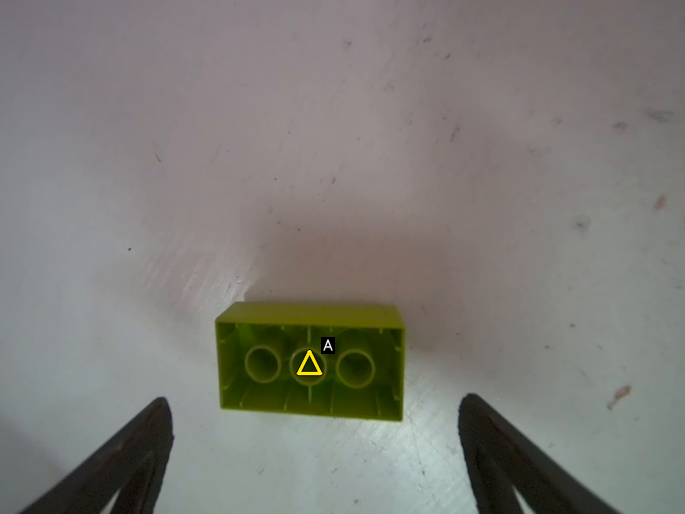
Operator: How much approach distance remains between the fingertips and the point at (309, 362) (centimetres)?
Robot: 1.3cm
